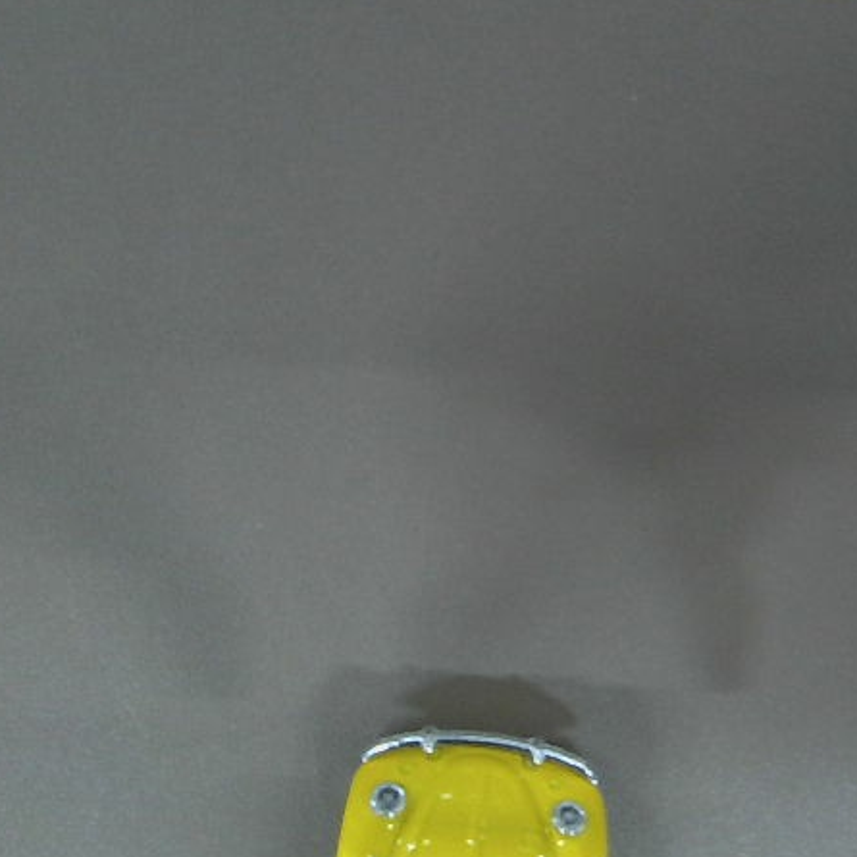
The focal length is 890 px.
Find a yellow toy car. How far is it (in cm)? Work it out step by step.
Location: (441, 802)
Endpoints: (347, 800), (601, 800)
Size in pixels = 601 − 347 = 254 px
True size ≈ 4.5 cm
Distance = focal length × true size / size in pixels = 890 × 4.5 / 254 = 15.8 cm
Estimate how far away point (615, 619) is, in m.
0.17
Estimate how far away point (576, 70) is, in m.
0.15
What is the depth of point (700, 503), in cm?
16.5
